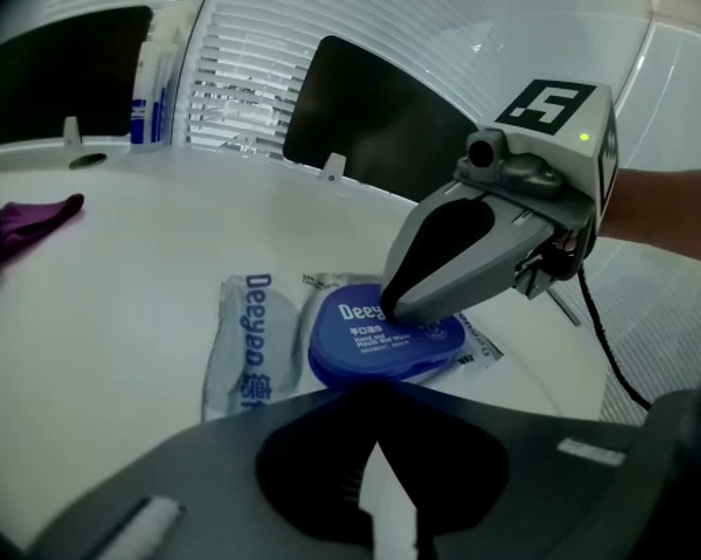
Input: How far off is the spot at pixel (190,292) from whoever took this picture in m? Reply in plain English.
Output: It's roughly 0.125 m from the lens.
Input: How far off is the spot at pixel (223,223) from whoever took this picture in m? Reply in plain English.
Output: The spot at pixel (223,223) sits about 0.186 m away.
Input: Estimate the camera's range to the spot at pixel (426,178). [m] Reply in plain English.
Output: Roughly 0.447 m.
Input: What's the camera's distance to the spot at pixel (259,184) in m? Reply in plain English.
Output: The camera is 0.281 m from the spot at pixel (259,184).
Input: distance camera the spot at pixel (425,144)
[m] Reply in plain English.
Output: The depth is 0.387 m.
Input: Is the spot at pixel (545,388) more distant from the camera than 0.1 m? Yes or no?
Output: yes
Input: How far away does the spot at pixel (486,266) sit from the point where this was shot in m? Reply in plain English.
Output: It's about 0.085 m away.
